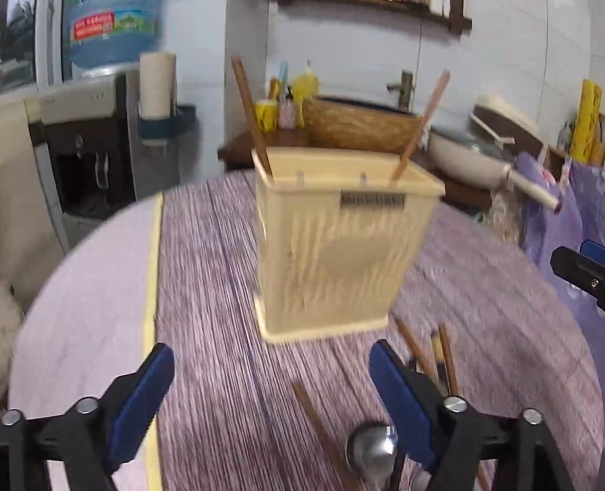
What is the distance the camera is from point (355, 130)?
28.93 inches

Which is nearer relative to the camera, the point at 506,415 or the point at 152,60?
the point at 506,415

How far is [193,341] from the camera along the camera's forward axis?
24.9 centimetres

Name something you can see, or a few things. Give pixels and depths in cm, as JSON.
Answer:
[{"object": "purple striped round table", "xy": [223, 308], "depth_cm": 28.6}, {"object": "cream slotted utensil holder", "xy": [344, 249], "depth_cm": 21.8}, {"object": "metal spoon", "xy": [371, 449], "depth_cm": 16.7}]

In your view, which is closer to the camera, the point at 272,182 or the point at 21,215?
the point at 272,182

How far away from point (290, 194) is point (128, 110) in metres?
0.634

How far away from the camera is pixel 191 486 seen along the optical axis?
0.463ft

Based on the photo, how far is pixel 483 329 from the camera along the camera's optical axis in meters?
0.301

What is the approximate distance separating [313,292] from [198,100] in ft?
2.555

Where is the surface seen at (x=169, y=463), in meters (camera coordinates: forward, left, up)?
(0.152, 0.090, -0.152)

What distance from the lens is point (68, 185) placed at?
680 mm

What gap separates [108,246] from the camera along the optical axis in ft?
1.145

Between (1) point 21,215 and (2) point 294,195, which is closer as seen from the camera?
(2) point 294,195

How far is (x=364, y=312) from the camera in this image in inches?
10.86

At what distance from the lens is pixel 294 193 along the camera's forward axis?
181mm

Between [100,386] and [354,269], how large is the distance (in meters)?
0.237

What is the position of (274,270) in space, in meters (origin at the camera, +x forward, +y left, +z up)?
(0.215, 0.020, -0.018)

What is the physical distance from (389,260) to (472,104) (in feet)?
3.698
